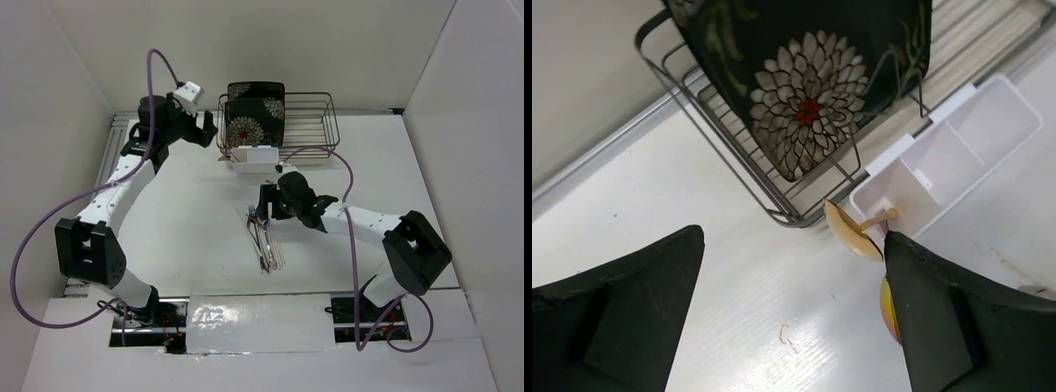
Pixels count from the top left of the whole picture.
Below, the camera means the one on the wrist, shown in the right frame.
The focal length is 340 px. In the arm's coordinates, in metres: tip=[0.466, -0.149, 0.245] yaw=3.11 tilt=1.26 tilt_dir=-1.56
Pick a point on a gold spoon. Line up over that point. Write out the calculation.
Gold spoon: at (850, 233)
Going straight down, the gripper lands at: (827, 292)
Offset right in the picture ~ 0.026 m
Offset up in the picture ~ 0.004 m
Picture right, in the arm's axes = (cos(yaw), sin(yaw)) = (cos(3.11), sin(3.11)) = (-1.000, 0.032)
Picture up, in the arm's axes = (-sin(yaw), cos(yaw)) = (-0.032, -1.000)
Move = offset right * picture right + offset up * picture up = 0.026 * (-1.000, 0.032) + 0.004 * (-0.032, -1.000) = (-0.026, -0.003) m
New position = tip + move = (0.466, -0.149) + (-0.026, -0.003) = (0.440, -0.152) m
Distance to move = sqrt((-0.026)**2 + (-0.003)**2) = 0.026 m
Lined up before the move (within 0.02 m)? 0.026 >= 0.02, so no
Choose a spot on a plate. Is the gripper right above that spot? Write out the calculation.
Plate: at (806, 85)
Going straight down, the gripper lands at: (827, 292)
Offset right in the picture ~ -0.006 m
Offset up in the picture ~ 0.156 m
Picture right, in the arm's axes = (cos(yaw), sin(yaw)) = (cos(3.11), sin(3.11)) = (-1.000, 0.032)
Picture up, in the arm's axes = (-sin(yaw), cos(yaw)) = (-0.032, -1.000)
Move = offset right * picture right + offset up * picture up = -0.006 * (-1.000, 0.032) + 0.156 * (-0.032, -1.000) = (0.001, -0.156) m
New position = tip + move = (0.466, -0.149) + (0.001, -0.156) = (0.467, -0.305) m
Distance to move = sqrt(0.001**2 + (-0.156)**2) = 0.156 m
Lined up (within 0.02 m)? 0.156 >= 0.02, so no
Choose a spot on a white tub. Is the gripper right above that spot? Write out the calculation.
White tub: at (958, 150)
Going straight down, the gripper lands at: (827, 292)
Offset right in the picture ~ 0.107 m
Offset up in the picture ~ 0.084 m
Picture right, in the arm's axes = (cos(yaw), sin(yaw)) = (cos(3.11), sin(3.11)) = (-1.000, 0.032)
Picture up, in the arm's axes = (-sin(yaw), cos(yaw)) = (-0.032, -1.000)
Move = offset right * picture right + offset up * picture up = 0.107 * (-1.000, 0.032) + 0.084 * (-0.032, -1.000) = (-0.110, -0.081) m
New position = tip + move = (0.466, -0.149) + (-0.110, -0.081) = (0.356, -0.230) m
Distance to move = sqrt((-0.110)**2 + (-0.081)**2) = 0.137 m
Lined up (within 0.02 m)? 0.137 >= 0.02, so no
